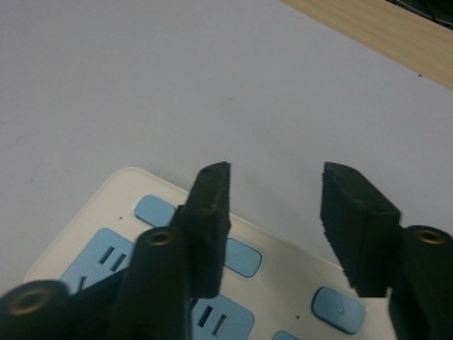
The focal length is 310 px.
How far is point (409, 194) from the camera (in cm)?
16.9
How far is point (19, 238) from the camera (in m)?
0.161
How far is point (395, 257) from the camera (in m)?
0.074
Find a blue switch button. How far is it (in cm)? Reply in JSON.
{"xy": [337, 310], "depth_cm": 11.2}
